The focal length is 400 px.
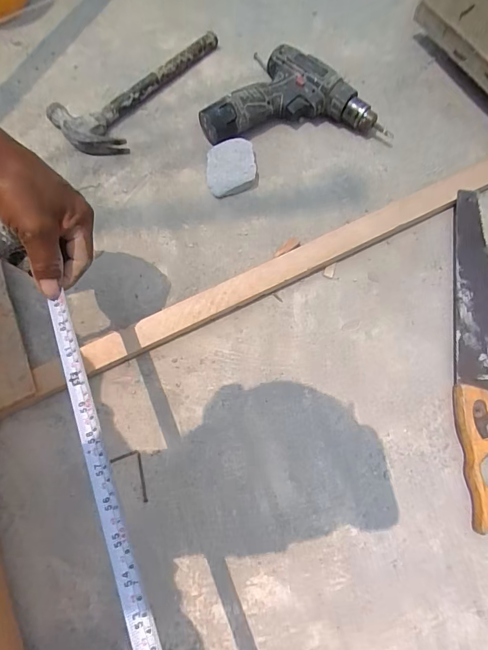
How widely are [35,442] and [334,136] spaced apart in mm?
569

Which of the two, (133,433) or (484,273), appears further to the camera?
(484,273)

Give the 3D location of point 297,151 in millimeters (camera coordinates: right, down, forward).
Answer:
(78, -250, 571)

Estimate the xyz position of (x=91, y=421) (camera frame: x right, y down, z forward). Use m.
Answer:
(-0.120, 0.076, 0.312)

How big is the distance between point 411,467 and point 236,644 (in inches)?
9.83

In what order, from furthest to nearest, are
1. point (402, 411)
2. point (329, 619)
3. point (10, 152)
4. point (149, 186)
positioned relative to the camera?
point (149, 186)
point (402, 411)
point (329, 619)
point (10, 152)

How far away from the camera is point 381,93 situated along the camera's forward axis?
63.0 centimetres

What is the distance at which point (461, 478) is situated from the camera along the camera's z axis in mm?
432

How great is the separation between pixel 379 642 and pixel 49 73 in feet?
2.90

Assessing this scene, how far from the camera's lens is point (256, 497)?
16.79 inches

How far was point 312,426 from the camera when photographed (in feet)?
1.48

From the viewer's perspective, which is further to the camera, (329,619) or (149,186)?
(149,186)

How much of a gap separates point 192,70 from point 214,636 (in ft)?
2.41

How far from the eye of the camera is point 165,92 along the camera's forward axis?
0.61m

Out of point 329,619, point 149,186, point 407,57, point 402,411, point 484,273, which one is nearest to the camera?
point 329,619

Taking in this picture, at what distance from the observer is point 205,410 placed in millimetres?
458

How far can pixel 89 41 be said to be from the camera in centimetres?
64.4

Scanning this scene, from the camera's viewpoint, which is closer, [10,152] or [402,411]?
[10,152]

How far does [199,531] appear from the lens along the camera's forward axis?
41.6 cm

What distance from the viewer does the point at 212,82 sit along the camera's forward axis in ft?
2.02

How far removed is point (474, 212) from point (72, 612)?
0.66 metres

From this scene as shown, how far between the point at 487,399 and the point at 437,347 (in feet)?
0.25

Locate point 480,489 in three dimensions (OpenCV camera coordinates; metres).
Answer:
(0.243, 0.169, 0.407)
